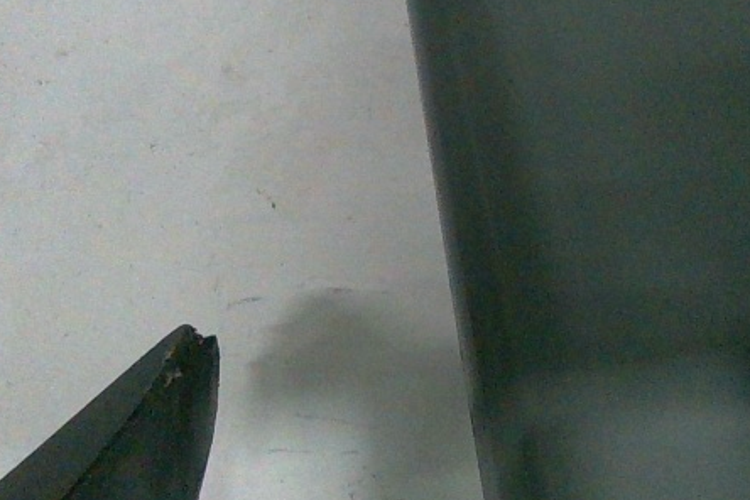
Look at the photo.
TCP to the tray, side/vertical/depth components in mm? 47 mm to the right, 28 mm up and 69 mm forward
